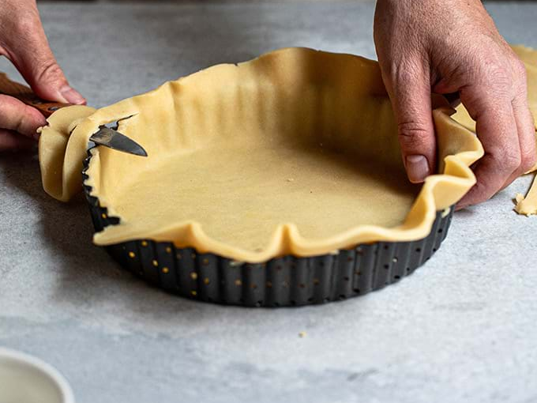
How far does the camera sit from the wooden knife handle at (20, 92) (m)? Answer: Approx. 1.019 m.
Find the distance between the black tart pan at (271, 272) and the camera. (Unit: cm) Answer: Approx. 80.8 cm.
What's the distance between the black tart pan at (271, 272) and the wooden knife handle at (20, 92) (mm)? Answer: Approx. 285 mm.
